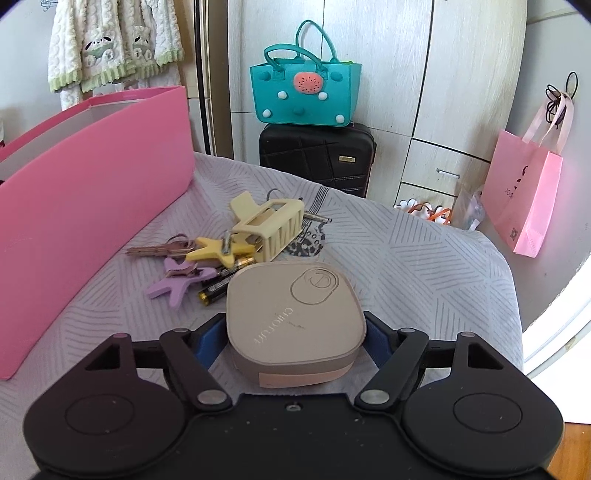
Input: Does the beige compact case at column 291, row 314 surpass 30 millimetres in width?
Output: yes
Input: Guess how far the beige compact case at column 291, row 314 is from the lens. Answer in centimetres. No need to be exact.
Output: 12 centimetres
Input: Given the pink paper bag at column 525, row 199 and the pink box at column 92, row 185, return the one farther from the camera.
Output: the pink paper bag
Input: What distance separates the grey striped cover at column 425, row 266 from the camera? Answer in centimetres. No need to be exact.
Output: 21 centimetres
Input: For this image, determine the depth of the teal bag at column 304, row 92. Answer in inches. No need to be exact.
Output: 27 inches
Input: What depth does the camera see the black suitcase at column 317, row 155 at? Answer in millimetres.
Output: 787 millimetres
